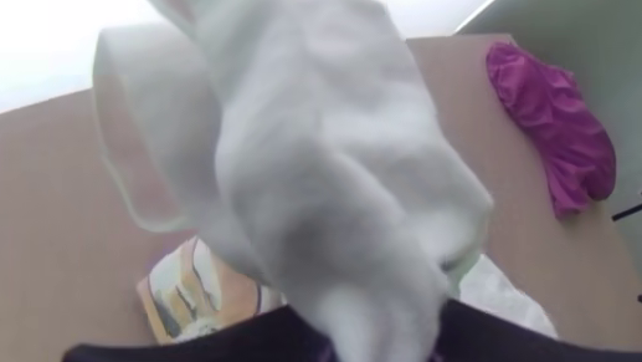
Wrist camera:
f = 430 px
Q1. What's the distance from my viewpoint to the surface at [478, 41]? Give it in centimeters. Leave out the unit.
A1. 59.8

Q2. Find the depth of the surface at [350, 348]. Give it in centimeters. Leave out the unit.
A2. 6.8

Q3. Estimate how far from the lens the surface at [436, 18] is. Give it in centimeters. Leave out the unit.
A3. 94.8

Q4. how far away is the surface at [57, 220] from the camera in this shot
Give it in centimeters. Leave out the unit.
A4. 25.3

